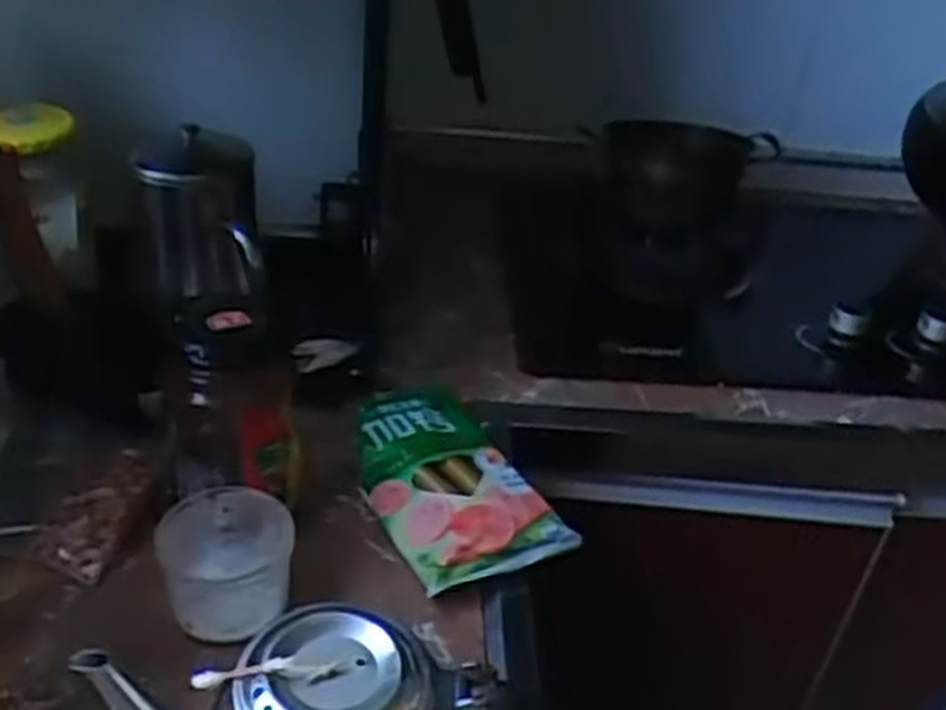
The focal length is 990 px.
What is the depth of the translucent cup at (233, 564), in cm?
61.5
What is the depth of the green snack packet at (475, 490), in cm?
72.2
